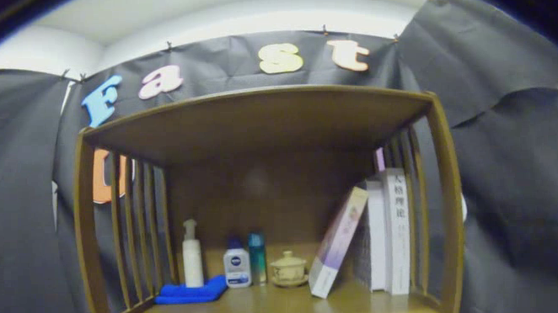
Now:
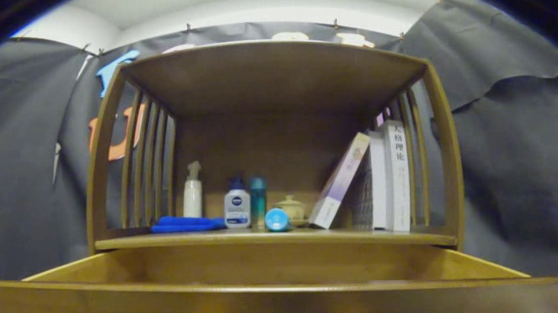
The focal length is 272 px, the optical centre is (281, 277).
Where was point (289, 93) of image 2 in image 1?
[278, 138]
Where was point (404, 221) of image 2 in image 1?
[403, 285]
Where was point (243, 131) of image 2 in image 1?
[235, 179]
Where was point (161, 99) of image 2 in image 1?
[143, 155]
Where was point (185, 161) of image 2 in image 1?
[179, 215]
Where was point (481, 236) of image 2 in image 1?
[487, 261]
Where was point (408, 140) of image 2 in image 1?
[409, 190]
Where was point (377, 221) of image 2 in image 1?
[376, 282]
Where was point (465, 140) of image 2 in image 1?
[471, 161]
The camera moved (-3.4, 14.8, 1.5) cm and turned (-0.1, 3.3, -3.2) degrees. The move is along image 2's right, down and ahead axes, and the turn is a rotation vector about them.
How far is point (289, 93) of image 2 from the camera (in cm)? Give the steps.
In image 1: (278, 138)
Lens distortion: too large to triangulate
Estimated depth: about 47.9 cm
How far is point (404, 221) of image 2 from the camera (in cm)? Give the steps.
In image 1: (403, 285)
Lens distortion: too large to triangulate
Estimated depth: about 47.5 cm
